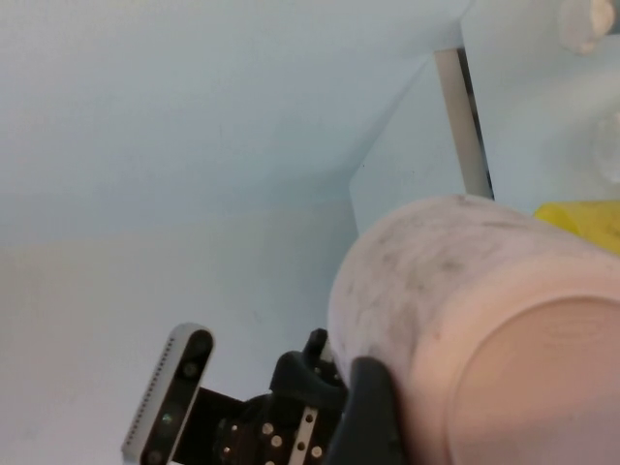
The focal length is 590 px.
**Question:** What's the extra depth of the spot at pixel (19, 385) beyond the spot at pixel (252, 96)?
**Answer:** Something like 0.43 metres.

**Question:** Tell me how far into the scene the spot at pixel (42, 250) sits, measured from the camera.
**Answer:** About 1.28 metres from the camera.

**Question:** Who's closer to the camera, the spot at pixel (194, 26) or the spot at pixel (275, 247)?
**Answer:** Going with the spot at pixel (194, 26).

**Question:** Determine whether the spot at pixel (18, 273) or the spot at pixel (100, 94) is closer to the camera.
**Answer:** The spot at pixel (100, 94) is nearer the lens.

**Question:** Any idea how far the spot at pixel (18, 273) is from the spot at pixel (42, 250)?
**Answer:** 0.07 metres or so.

